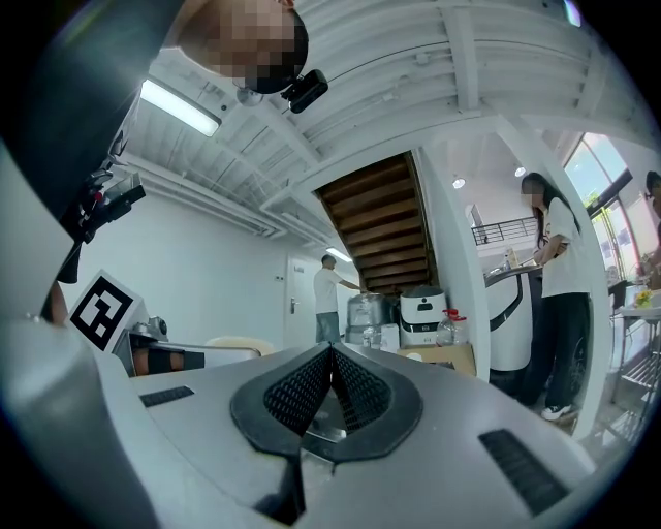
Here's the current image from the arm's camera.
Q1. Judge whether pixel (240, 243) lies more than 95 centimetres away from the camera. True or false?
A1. True

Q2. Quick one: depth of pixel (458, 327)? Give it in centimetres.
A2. It's about 91.6 centimetres away.

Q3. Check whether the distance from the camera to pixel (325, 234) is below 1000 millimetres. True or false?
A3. False

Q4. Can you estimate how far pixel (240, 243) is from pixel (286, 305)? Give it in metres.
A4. Roughly 1.395 metres.

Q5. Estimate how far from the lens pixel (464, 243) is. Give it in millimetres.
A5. 901 millimetres, roughly.

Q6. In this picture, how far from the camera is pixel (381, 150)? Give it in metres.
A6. About 1.280 metres.

